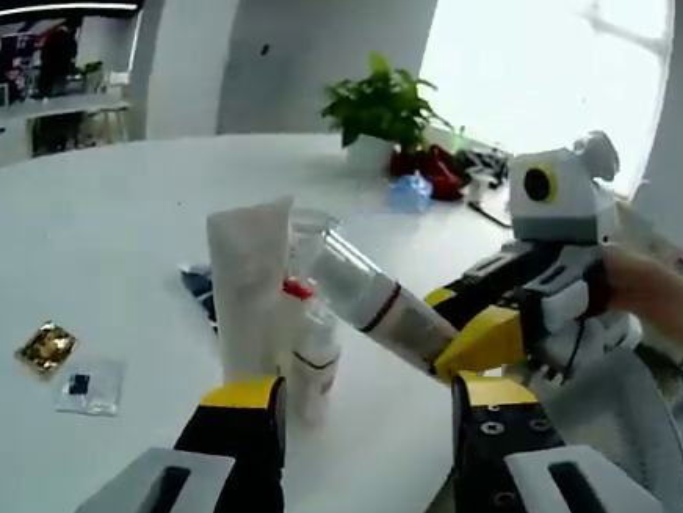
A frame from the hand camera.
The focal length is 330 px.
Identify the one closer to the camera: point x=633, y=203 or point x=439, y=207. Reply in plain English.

point x=439, y=207

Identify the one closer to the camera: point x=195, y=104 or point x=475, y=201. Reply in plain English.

point x=475, y=201

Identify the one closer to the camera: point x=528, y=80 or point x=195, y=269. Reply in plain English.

point x=195, y=269

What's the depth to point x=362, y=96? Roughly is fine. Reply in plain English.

92 centimeters from the camera.

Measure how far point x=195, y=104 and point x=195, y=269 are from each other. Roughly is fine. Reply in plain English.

266 centimeters or so.

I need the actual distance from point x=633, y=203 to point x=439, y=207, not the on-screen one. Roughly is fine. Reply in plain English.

approx 168 centimeters

